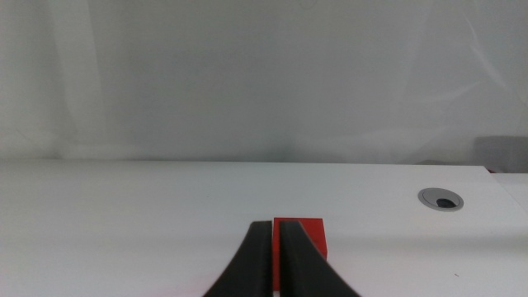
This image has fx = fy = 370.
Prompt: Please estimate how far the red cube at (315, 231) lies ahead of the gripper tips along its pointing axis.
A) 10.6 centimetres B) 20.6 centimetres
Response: B) 20.6 centimetres

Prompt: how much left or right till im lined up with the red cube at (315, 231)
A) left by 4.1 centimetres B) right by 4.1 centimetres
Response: B) right by 4.1 centimetres

